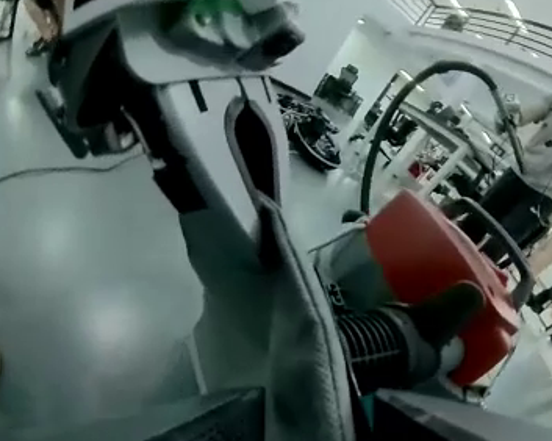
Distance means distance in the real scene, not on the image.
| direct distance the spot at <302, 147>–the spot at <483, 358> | 1.524 m |
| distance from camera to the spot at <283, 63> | 3.757 m |
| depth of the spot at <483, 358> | 0.135 m |
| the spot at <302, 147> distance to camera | 1.541 m |
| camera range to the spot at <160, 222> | 0.659 m |
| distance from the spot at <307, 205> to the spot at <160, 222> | 0.663 m |
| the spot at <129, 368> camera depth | 0.355 m |
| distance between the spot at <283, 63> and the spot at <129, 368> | 4.462 m |
